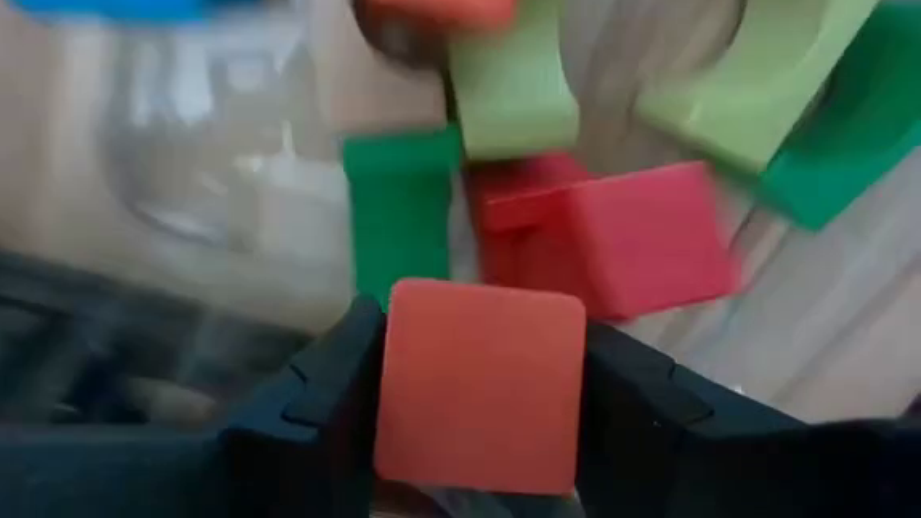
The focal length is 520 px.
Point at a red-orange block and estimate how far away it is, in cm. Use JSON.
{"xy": [480, 387], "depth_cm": 7.8}
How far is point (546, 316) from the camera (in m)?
0.08
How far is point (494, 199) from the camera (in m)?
0.12
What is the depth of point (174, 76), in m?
0.15
